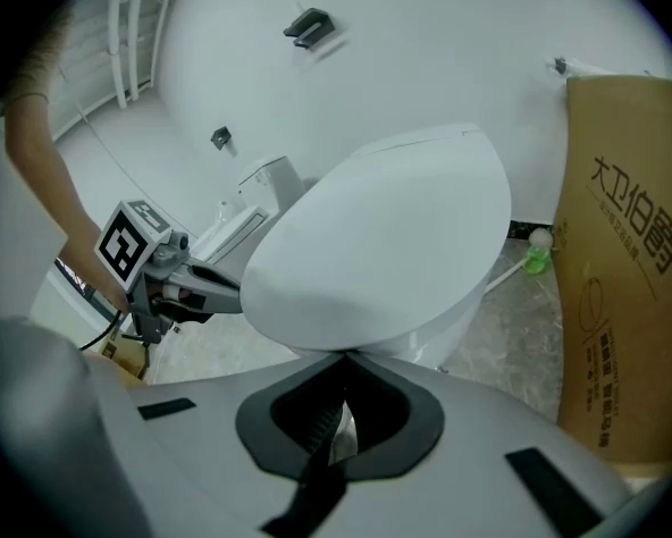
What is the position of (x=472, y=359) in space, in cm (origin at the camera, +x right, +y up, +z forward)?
(40.6, -27.4, 39.3)

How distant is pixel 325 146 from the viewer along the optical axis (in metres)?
0.79

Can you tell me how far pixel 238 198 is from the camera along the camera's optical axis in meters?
1.73

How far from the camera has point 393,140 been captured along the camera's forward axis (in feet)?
1.44

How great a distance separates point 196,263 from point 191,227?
231.6 cm

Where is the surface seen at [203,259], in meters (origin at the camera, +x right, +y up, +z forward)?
(-0.562, 0.040, 0.640)

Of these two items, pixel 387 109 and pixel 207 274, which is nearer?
pixel 207 274

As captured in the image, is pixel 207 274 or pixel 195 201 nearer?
pixel 207 274

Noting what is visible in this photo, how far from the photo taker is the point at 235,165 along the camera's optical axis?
1.32 metres

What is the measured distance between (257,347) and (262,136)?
1.27 m

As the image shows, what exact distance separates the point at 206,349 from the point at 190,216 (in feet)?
5.57

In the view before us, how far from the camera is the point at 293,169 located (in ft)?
2.69

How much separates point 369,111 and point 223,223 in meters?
1.49

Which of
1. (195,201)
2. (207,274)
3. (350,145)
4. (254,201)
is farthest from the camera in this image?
(195,201)

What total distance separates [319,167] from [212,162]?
1.48 metres

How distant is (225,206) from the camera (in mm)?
1428

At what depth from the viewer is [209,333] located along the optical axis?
1055 millimetres

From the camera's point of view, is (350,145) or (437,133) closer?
(437,133)

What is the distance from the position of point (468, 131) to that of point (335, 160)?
68.2 cm

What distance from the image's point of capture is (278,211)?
79.9 cm

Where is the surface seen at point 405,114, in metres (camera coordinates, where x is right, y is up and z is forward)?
(0.256, 0.593, 0.491)

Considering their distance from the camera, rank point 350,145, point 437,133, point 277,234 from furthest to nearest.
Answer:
point 350,145 > point 437,133 > point 277,234

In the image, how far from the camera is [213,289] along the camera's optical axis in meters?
0.17
